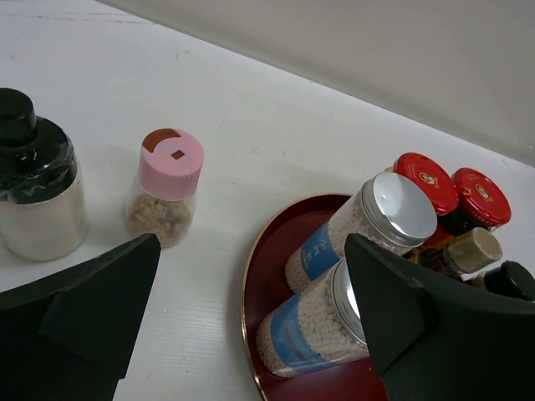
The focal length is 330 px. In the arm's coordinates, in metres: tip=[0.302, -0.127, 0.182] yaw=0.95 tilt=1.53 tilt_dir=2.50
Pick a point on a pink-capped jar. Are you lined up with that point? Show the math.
Pink-capped jar: at (160, 204)
Where the gripper would land if lowered straight down: (179, 336)
Offset right in the picture ≈ -0.040 m
Offset up in the picture ≈ 0.080 m
Picture right, in the arm's axes = (cos(yaw), sin(yaw)) = (cos(0.95), sin(0.95)) = (0.582, 0.813)
Picture up, in the arm's axes = (-sin(yaw), cos(yaw)) = (-0.813, 0.582)
Move = offset right × picture right + offset up × picture up = -0.040 × (0.582, 0.813) + 0.080 × (-0.813, 0.582) = (-0.088, 0.014) m
New position = tip + move = (0.302, -0.127) + (-0.088, 0.014) = (0.214, -0.113) m
Distance to move = √((-0.088)² + 0.014²) = 0.089 m
Lined up (within 0.02 m)? 0.089 ≥ 0.02, so no
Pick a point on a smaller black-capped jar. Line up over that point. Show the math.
Smaller black-capped jar: at (43, 213)
Where the gripper would land if lowered straight down: (179, 336)
Offset right in the picture ≈ -0.113 m
Offset up in the picture ≈ 0.050 m
Picture right, in the arm's axes = (cos(yaw), sin(yaw)) = (cos(0.95), sin(0.95)) = (0.582, 0.813)
Picture up, in the arm's axes = (-sin(yaw), cos(yaw)) = (-0.813, 0.582)
Move = offset right × picture right + offset up × picture up = -0.113 × (0.582, 0.813) + 0.050 × (-0.813, 0.582) = (-0.106, -0.063) m
New position = tip + move = (0.302, -0.127) + (-0.106, -0.063) = (0.196, -0.190) m
Distance to move = √((-0.106)² + (-0.063)²) = 0.123 m
Lined up to begin with (within 0.02 m)? 0.123 ≥ 0.02, so no
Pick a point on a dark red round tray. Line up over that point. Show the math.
Dark red round tray: at (352, 382)
Where the gripper would land if lowered straight down: (179, 336)
Offset right in the picture ≈ 0.165 m
Offset up in the picture ≈ -0.027 m
Picture right, in the arm's axes = (cos(yaw), sin(yaw)) = (cos(0.95), sin(0.95)) = (0.582, 0.813)
Picture up, in the arm's axes = (-sin(yaw), cos(yaw)) = (-0.813, 0.582)
Move = offset right × picture right + offset up × picture up = 0.165 × (0.582, 0.813) + (-0.027) × (-0.813, 0.582) = (0.118, 0.118) m
New position = tip + move = (0.302, -0.127) + (0.118, 0.118) = (0.420, -0.009) m
Distance to move = √(0.118² + 0.118²) = 0.167 m
Lined up to begin with (within 0.02 m)? 0.167 ≥ 0.02, so no
